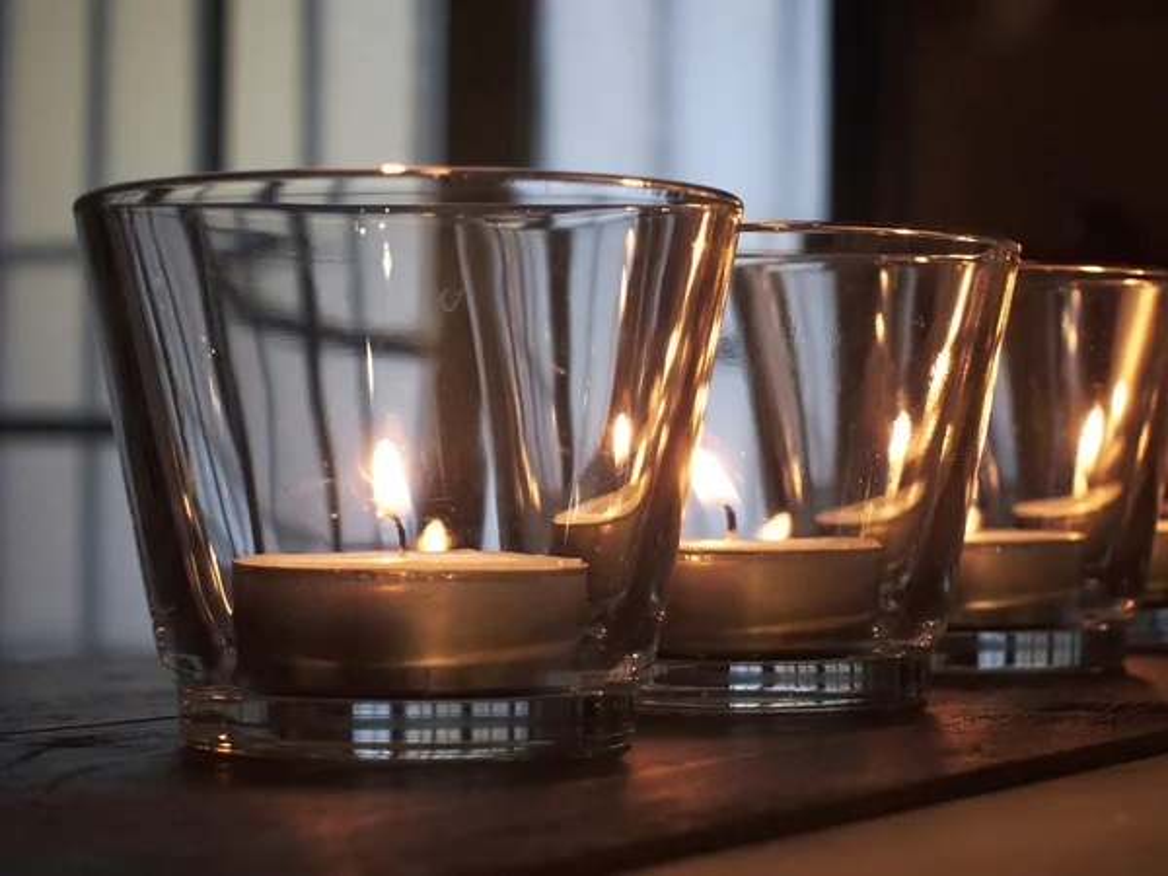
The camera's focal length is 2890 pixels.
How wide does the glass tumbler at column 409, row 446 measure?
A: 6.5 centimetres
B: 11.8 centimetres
A
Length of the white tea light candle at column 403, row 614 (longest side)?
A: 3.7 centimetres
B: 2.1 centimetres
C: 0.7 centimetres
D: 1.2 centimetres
A
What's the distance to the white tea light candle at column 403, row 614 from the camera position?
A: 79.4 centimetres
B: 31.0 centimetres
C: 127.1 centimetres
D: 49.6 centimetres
B
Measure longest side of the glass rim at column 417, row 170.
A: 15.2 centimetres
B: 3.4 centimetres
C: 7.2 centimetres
C
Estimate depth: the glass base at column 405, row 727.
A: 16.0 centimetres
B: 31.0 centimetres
B
